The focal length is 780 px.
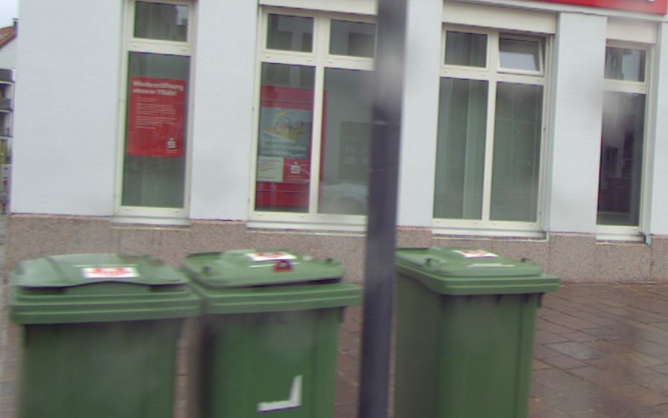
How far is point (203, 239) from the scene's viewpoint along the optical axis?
870 centimetres

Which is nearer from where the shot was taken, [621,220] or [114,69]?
[114,69]

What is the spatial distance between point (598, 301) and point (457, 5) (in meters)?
3.92

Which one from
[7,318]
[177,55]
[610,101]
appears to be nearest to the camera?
[7,318]

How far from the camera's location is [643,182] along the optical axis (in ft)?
31.2

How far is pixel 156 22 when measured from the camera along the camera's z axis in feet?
29.9

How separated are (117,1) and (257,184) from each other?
2444 mm

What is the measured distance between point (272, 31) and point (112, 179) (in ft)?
7.96

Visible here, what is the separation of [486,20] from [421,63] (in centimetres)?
98

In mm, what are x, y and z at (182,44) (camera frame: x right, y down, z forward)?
(-1675, -1768, 8838)

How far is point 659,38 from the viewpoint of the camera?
9305 mm

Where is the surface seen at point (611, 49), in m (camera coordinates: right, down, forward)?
(3.56, -1.96, 9.57)

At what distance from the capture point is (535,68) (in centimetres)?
941

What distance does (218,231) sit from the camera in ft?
28.8

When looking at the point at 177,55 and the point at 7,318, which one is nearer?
the point at 7,318

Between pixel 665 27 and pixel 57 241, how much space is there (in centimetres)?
752

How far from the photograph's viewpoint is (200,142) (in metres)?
8.68

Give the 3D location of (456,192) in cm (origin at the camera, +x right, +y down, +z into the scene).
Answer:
(154, -20, 962)

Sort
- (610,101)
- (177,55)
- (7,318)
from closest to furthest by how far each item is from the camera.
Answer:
(7,318), (177,55), (610,101)

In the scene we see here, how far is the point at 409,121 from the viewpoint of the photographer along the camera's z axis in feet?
29.3

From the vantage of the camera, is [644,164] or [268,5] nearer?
[268,5]

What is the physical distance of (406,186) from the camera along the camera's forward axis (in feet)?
29.6

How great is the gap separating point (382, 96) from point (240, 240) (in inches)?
230
